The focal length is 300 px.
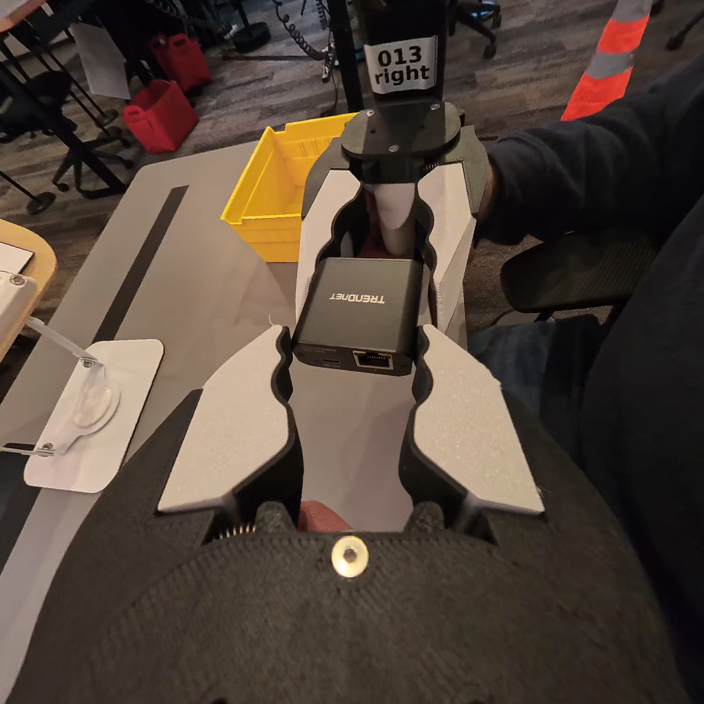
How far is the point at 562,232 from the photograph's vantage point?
305 mm

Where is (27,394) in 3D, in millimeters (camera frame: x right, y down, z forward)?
(-548, 72, 500)

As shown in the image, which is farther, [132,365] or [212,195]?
[212,195]

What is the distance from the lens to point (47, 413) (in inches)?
18.55

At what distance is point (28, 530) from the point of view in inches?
15.35

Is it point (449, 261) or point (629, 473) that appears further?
point (629, 473)

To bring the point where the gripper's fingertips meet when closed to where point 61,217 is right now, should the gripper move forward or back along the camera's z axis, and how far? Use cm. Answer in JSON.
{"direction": "forward", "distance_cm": 210.4}

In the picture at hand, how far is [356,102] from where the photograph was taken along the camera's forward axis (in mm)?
1573

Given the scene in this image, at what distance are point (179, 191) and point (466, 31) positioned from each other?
8.694 ft

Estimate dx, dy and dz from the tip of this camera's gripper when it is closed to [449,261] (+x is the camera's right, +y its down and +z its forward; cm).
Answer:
(4.6, -3.3, -0.3)

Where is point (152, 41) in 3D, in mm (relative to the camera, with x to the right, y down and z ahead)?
(-1660, -2589, 2460)

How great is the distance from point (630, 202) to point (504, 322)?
0.836 meters

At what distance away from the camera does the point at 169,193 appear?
67.4 cm

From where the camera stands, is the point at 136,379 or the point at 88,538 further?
the point at 136,379

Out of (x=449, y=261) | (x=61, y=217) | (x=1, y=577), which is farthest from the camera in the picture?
(x=61, y=217)

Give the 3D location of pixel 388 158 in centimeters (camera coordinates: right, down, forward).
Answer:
(2.2, -11.5, 17.5)

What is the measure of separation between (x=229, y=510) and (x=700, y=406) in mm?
263

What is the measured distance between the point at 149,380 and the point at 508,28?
118.30 inches

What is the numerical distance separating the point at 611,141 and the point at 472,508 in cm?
34.9

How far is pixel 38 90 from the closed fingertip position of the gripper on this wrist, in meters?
3.143

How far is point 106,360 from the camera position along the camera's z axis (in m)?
0.483

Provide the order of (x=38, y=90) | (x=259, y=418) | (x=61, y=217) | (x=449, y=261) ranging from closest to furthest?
(x=259, y=418)
(x=449, y=261)
(x=38, y=90)
(x=61, y=217)

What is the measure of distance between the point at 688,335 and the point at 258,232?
452mm

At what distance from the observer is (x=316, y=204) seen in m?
0.172

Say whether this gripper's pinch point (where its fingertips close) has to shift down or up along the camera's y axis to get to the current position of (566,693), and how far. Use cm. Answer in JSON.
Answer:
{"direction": "down", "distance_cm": 5.3}

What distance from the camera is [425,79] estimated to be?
0.573 feet

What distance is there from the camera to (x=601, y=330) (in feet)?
1.065
